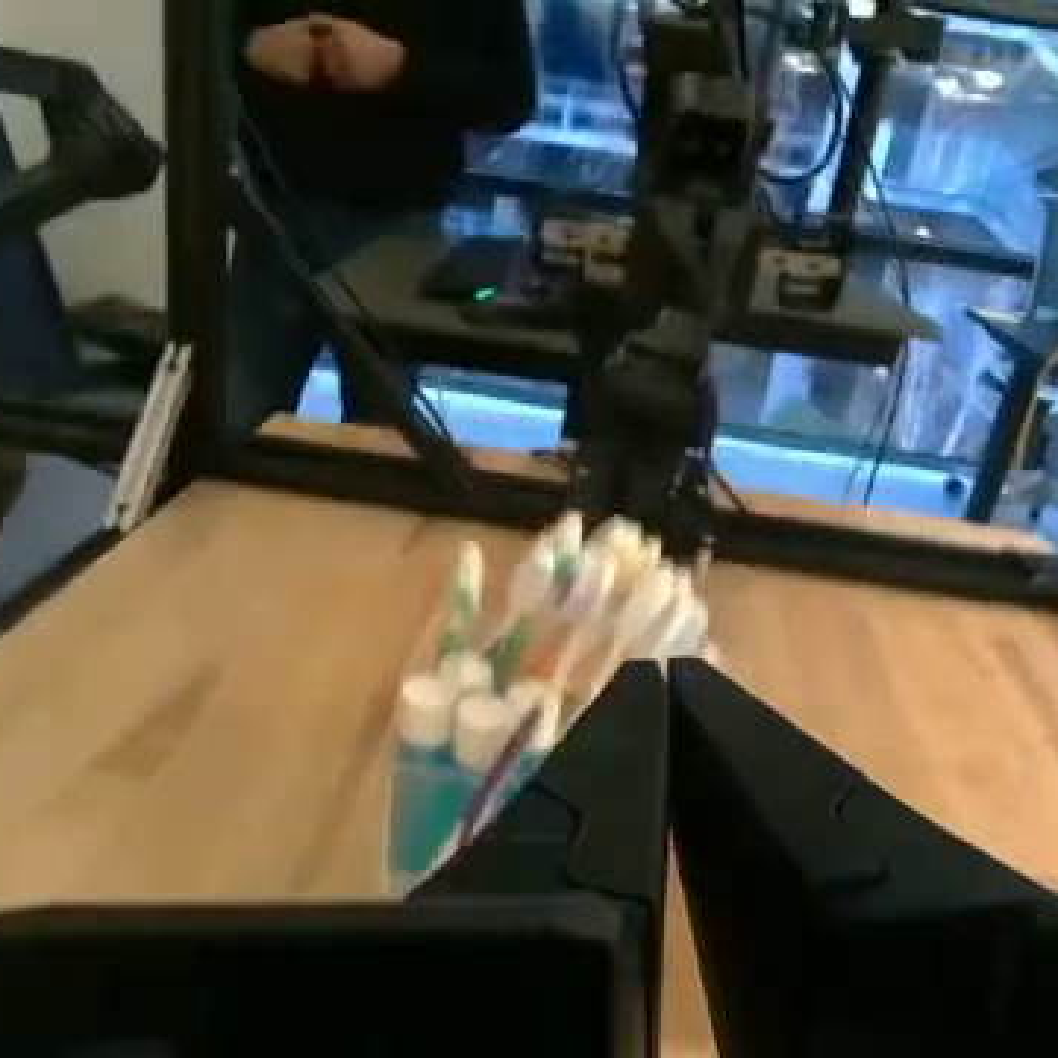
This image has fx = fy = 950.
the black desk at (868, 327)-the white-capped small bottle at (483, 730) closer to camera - The white-capped small bottle.
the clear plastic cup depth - 35 centimetres.
